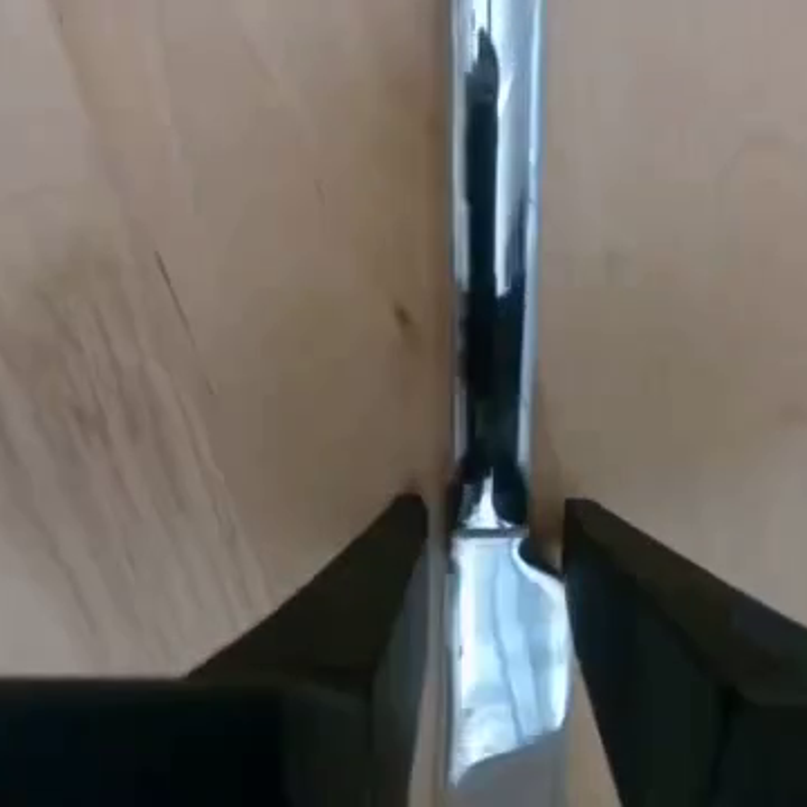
[request] Homework: given the wrist camera view, must the robot's hand move up or down to point directly at the knife located at (x=489, y=270)?
[reply] up
